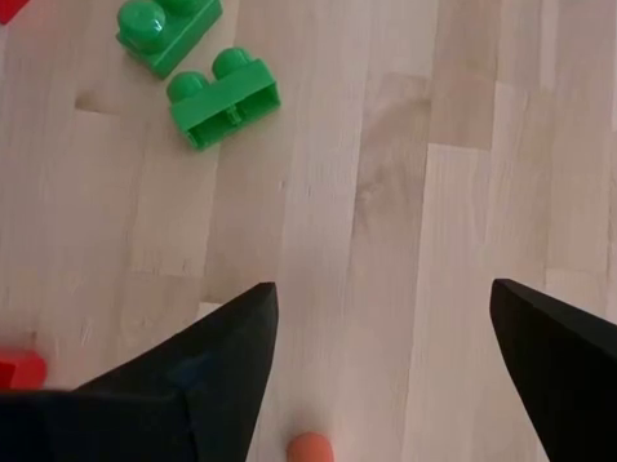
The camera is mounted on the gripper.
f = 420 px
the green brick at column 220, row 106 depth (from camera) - 0.24 metres
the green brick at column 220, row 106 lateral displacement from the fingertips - left: 0.08 metres
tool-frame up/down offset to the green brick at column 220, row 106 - up: 0.04 metres
